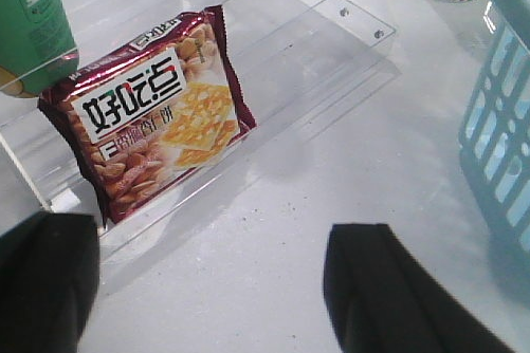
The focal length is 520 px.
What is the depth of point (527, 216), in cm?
34.4
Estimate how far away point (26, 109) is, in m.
0.49
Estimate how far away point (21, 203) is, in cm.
42.9
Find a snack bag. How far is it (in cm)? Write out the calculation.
Pixel: (146, 115)
Edge pixels: (77, 158), (231, 68)
Apparent size = √((231 - 77)² + (158 - 68)²) = 178 px
True size ≈ 13.2 cm
Depth = focal length · true size / apparent size = 520 · 13.2 / 178 = 38.6 cm
